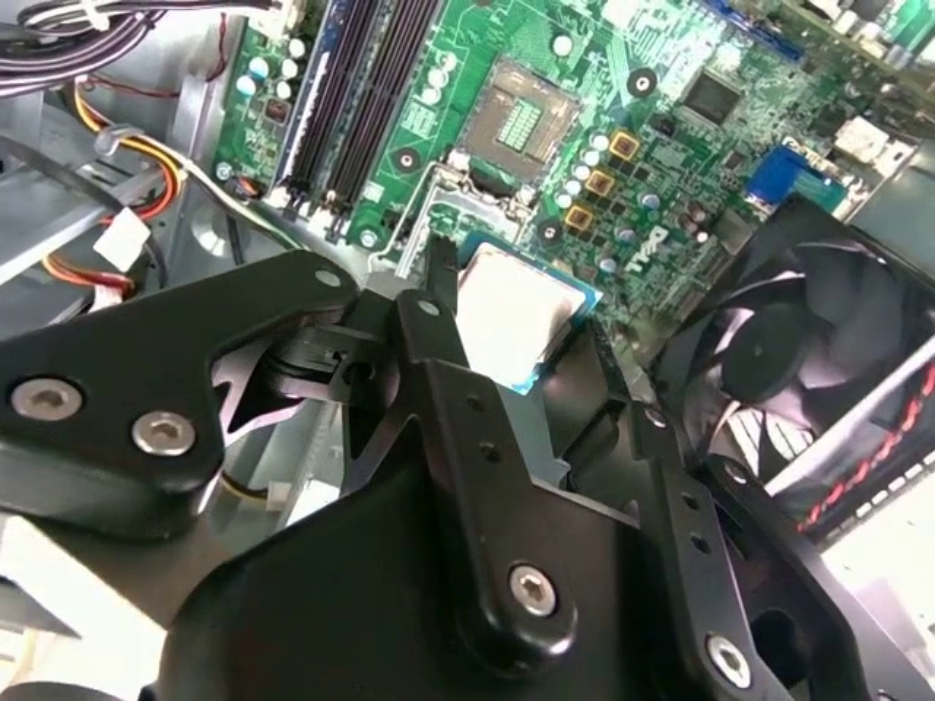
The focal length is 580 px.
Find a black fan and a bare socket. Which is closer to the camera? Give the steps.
Black fan: pixel (796, 367), depth ≈ 18.0 cm
Bare socket: pixel (519, 116), depth ≈ 24.8 cm
Compare the depths: 18.0 < 24.8
Closer to the camera: black fan
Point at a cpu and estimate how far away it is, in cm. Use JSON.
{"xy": [519, 313], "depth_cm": 14.9}
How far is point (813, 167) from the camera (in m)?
0.250
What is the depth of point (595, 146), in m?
0.250
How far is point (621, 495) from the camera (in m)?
0.103
